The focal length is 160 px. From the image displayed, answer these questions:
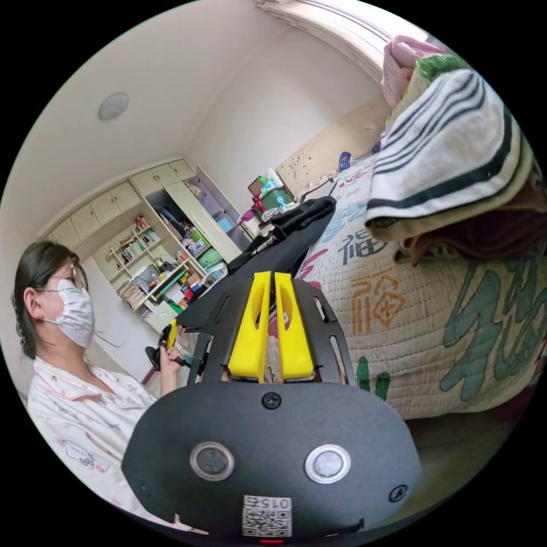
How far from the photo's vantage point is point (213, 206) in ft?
14.842

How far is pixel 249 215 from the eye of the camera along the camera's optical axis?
3.832m

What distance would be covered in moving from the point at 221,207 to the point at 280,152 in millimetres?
2522

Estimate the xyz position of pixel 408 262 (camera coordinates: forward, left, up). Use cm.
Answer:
(21.6, -23.0, 2.7)

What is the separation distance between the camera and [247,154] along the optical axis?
3.262 m

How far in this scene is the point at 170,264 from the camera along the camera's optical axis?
12.069ft

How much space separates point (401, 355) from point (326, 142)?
12.077ft

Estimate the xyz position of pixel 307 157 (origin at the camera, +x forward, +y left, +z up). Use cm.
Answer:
(277.1, -72.2, 252.6)

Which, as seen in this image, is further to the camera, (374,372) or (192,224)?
(192,224)

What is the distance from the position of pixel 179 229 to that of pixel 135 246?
1.367m

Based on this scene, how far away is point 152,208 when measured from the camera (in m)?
3.162

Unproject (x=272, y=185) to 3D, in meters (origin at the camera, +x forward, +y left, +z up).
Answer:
(3.286, 0.021, 2.093)

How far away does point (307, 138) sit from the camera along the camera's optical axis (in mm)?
2534

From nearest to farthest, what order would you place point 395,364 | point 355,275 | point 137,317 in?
point 395,364 → point 355,275 → point 137,317

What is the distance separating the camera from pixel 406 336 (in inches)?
7.11

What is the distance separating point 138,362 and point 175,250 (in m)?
3.195

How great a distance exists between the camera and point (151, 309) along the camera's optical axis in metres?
2.926

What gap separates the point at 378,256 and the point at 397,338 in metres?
0.168

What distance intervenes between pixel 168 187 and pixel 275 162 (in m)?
2.995

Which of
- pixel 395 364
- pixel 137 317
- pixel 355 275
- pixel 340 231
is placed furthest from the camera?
pixel 137 317

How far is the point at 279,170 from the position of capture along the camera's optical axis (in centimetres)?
325.0

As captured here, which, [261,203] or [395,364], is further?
[261,203]

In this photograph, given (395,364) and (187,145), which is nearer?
(395,364)
